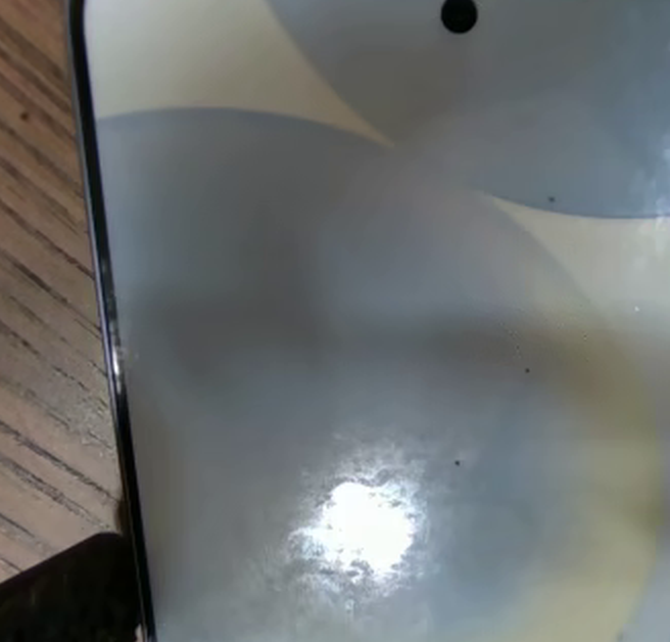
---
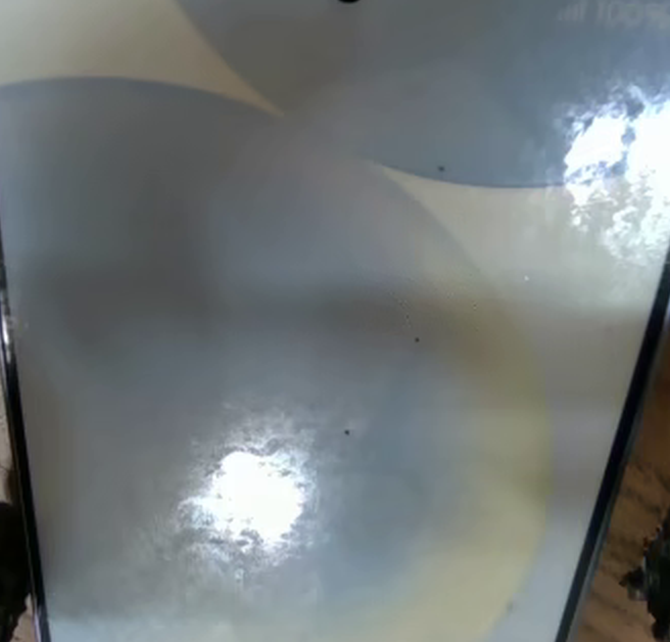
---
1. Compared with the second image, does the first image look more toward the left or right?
left
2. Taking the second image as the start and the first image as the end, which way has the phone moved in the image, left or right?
right
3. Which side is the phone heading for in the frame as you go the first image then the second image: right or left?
left
